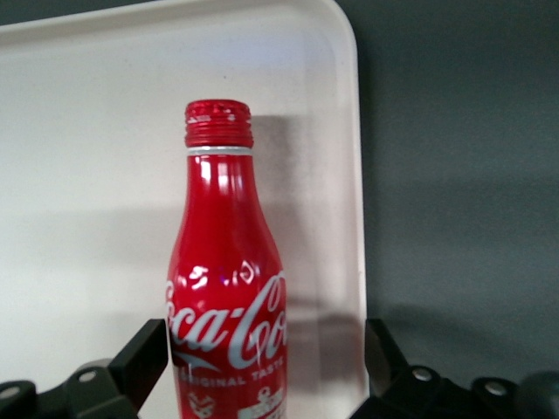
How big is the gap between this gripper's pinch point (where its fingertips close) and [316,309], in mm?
33

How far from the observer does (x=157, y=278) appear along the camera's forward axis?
188 millimetres

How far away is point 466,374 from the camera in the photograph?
16.6 cm

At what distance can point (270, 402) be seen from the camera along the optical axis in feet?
0.454

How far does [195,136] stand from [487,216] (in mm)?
137

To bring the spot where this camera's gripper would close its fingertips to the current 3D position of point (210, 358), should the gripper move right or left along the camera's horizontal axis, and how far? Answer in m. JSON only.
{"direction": "left", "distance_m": 0.018}

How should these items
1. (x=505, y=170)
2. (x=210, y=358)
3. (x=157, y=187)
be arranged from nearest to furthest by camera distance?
(x=210, y=358) → (x=505, y=170) → (x=157, y=187)

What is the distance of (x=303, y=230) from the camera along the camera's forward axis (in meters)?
0.172

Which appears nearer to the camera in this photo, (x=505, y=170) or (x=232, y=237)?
(x=232, y=237)

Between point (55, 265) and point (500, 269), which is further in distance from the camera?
point (55, 265)

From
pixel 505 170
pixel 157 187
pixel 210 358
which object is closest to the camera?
pixel 210 358

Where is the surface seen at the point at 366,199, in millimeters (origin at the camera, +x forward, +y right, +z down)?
(166, 41, -5)

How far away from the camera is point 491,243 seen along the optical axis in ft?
0.520

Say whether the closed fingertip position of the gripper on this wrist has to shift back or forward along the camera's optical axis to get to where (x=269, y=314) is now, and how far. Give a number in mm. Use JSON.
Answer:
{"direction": "back", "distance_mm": 21}

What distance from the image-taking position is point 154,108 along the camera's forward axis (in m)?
0.179

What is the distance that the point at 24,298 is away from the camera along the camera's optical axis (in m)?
0.204

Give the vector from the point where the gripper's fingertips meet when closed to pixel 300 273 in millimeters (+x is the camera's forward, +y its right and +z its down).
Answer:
(19, 19, -20)

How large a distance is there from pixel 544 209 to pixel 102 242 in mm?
228

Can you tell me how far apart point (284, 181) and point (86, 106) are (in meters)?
0.119

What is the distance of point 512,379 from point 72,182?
25.4cm

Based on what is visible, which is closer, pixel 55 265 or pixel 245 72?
pixel 245 72

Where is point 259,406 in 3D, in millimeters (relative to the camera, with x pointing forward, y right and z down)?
(135, -10, 80)

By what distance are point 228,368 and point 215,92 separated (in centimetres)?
13.0

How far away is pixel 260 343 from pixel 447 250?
0.099m

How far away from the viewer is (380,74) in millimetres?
160

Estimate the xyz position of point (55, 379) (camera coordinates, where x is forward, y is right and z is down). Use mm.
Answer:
(206, -141, 105)

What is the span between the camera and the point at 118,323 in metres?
0.195
